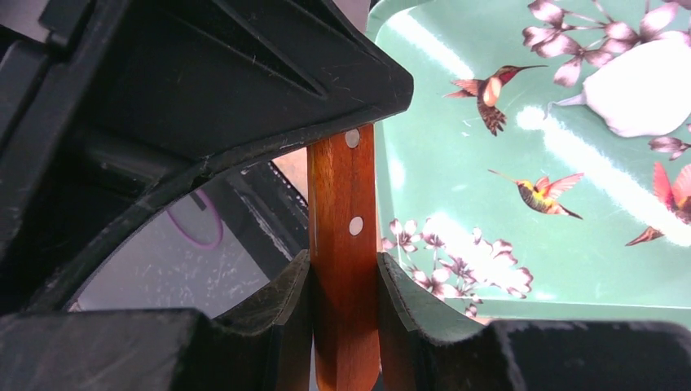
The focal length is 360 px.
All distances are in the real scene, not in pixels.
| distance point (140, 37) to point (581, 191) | 32.5 cm |
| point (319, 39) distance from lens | 9.9 cm |
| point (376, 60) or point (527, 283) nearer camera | point (376, 60) |
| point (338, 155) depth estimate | 11.4 cm |
